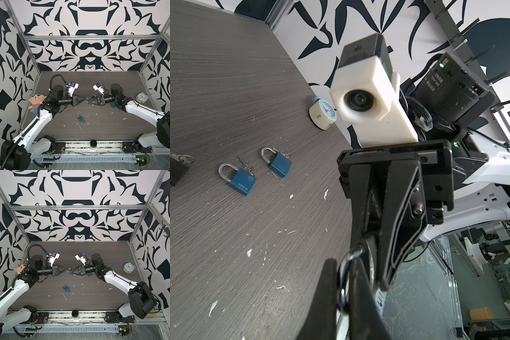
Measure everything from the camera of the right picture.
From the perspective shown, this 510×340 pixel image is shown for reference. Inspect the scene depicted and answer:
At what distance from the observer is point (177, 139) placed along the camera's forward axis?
30.5 cm

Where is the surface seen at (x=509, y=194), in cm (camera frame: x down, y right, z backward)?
(4.3, 31.4, -35.3)

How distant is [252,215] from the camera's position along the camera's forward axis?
0.344 meters

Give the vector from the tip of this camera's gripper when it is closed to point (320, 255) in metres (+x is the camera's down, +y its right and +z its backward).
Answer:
(0.124, -0.041, -0.320)

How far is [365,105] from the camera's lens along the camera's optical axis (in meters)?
0.121

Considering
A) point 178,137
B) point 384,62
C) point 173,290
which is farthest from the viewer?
point 178,137

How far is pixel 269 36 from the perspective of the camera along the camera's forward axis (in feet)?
2.125

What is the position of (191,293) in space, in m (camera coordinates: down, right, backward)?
(0.146, -0.187, -0.246)

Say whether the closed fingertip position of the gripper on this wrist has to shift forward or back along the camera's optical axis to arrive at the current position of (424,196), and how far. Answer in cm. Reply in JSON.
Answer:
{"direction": "forward", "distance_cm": 6.1}

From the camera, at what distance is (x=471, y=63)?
1.749 feet

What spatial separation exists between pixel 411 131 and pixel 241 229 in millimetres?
303

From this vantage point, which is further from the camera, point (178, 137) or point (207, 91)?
point (207, 91)

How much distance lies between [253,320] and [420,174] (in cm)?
30.5

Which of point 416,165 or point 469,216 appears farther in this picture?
point 469,216

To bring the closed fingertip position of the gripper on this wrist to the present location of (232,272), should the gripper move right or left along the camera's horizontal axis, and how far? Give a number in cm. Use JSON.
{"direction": "left", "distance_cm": 15.9}

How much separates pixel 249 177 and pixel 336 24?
0.593 m

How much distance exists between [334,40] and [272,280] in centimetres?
70.9

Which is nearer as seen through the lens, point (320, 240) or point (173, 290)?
point (173, 290)

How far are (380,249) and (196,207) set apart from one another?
292mm

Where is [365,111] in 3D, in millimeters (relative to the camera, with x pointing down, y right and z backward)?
(-37, 17, -124)

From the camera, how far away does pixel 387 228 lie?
125 millimetres

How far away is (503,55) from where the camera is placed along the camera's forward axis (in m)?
0.523

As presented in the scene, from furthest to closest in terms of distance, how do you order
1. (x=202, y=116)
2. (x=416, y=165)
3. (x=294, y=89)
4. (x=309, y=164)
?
(x=294, y=89) > (x=309, y=164) > (x=202, y=116) > (x=416, y=165)

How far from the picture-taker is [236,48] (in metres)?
0.498

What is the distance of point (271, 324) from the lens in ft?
0.971

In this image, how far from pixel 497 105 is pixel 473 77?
516mm

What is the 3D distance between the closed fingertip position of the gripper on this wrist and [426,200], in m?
0.106
